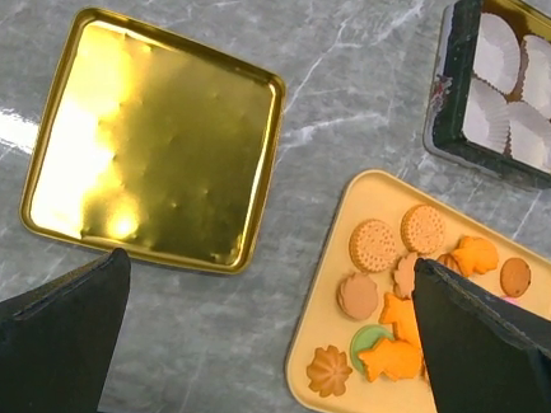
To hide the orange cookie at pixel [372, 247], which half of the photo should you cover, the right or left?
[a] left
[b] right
[b]
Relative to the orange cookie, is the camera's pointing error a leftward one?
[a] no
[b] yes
[b]
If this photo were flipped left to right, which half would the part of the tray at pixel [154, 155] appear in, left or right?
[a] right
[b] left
[a]
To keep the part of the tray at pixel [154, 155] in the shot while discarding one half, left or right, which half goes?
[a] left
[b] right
[b]
